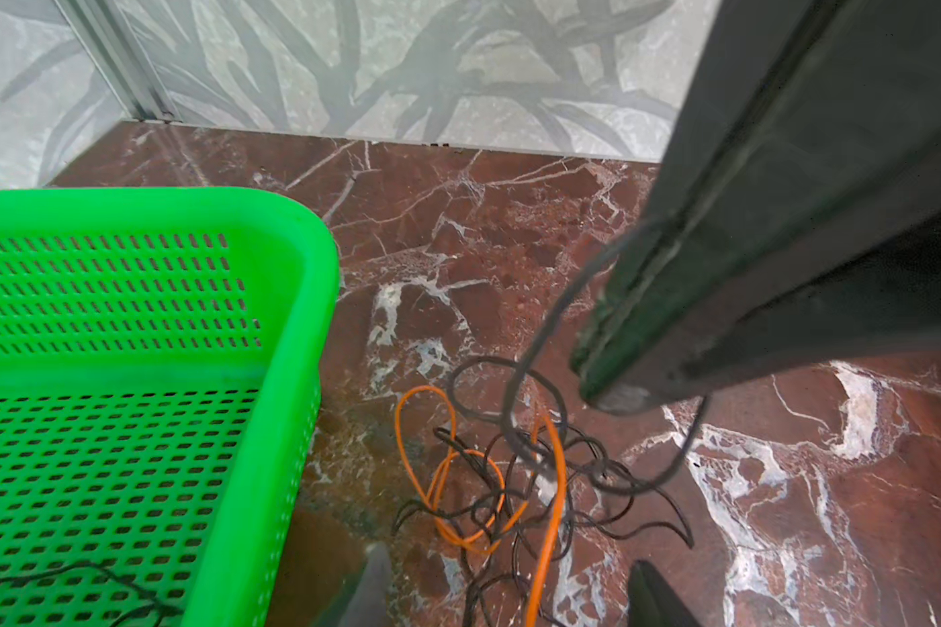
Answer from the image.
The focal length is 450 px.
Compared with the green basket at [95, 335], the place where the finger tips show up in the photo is lower.
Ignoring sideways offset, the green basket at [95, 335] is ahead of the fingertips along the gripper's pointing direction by 16.8cm.
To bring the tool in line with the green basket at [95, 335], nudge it left.
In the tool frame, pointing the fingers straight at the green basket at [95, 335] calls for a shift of 23.0cm to the left and 3.0cm down.
